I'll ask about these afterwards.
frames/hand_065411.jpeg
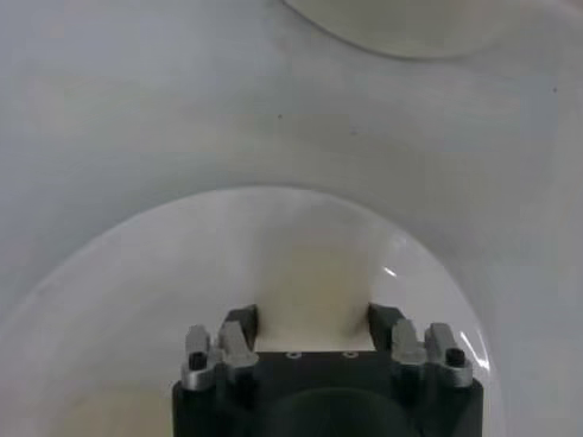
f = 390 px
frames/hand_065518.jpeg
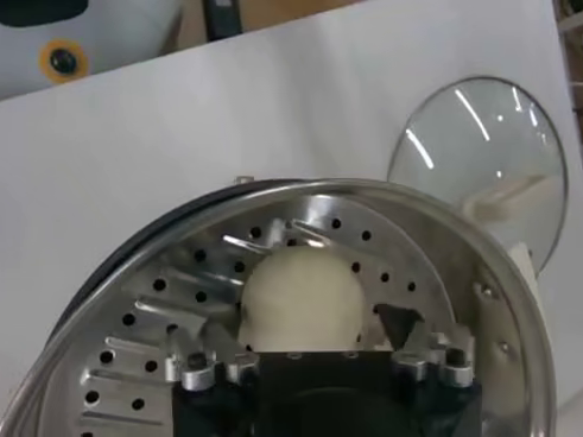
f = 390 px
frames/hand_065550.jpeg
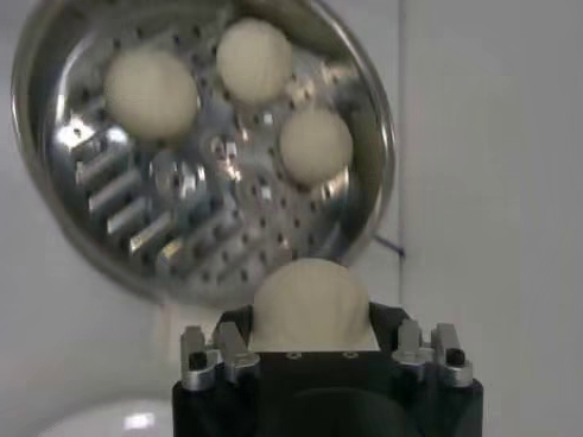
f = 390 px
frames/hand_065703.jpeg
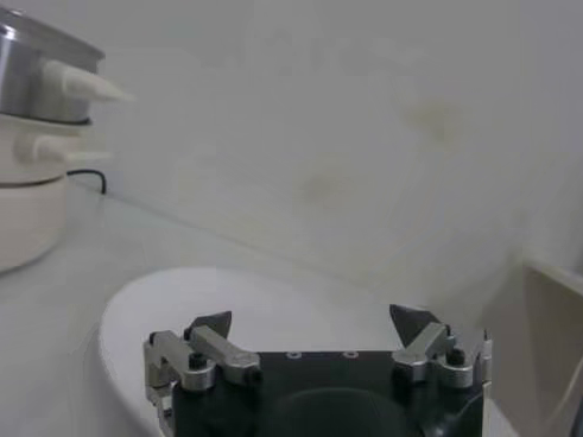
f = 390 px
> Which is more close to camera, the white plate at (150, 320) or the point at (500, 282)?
The white plate at (150, 320)
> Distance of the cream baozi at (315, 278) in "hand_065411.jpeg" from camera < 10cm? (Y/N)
N
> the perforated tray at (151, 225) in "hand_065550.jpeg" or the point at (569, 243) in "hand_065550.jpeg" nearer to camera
The perforated tray at (151, 225) in "hand_065550.jpeg"
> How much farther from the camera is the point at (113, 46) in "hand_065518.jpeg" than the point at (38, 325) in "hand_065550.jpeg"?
37.5cm
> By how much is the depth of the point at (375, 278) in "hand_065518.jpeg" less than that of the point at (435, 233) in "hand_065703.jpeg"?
42.9cm
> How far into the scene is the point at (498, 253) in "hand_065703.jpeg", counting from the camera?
About 70.7cm
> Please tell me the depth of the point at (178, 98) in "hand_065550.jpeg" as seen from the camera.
About 32.6cm
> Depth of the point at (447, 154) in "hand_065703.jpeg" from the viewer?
About 68.2cm
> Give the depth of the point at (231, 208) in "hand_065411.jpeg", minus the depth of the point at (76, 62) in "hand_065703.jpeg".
-13.3cm
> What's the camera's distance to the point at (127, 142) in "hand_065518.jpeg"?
About 34.7cm
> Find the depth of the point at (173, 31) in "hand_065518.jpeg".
About 86.3cm
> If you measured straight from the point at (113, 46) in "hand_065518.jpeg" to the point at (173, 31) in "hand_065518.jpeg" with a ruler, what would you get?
About 14.1cm
